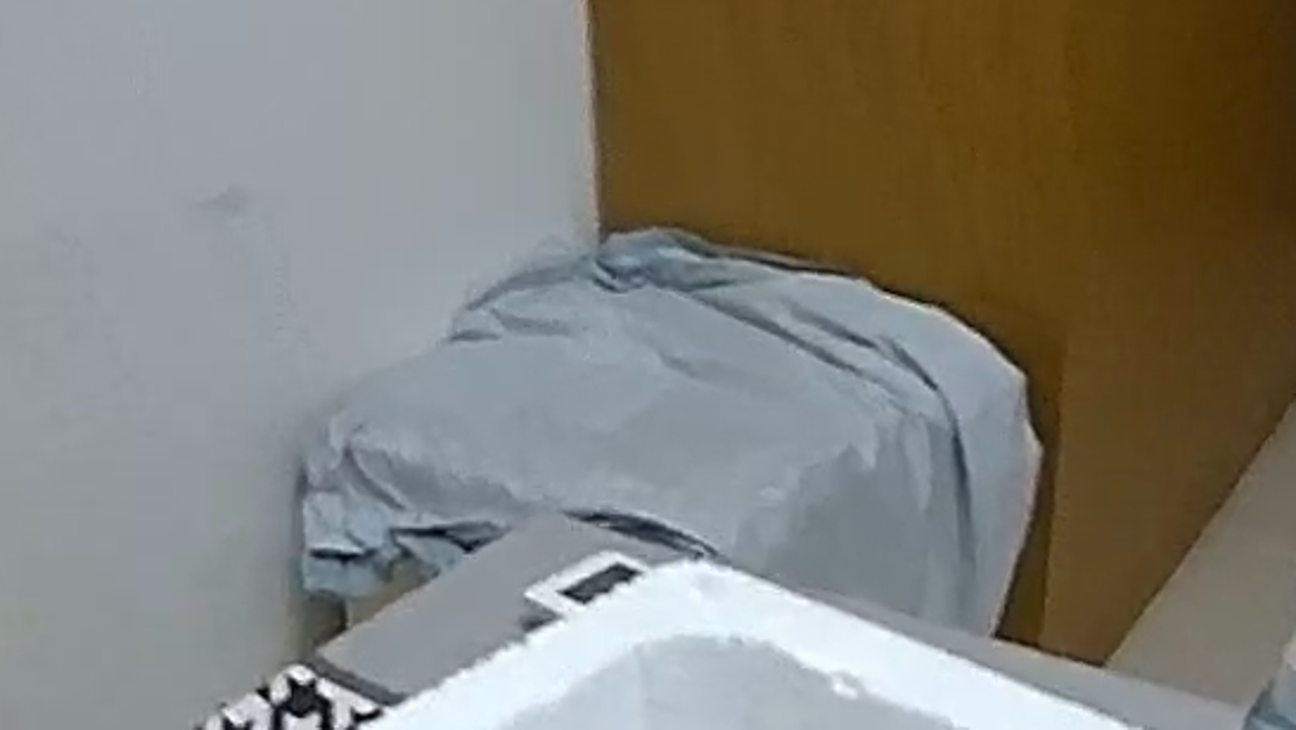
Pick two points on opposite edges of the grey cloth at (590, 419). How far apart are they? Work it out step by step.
Real size: about 69.5 cm
Endpoints: (340, 407), (1035, 441)
Size in pixels = sqrt((1035 - 340)^2 + (441 - 407)^2) = 696 px
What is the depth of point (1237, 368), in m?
2.154
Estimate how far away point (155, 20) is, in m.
1.167
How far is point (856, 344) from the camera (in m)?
1.422
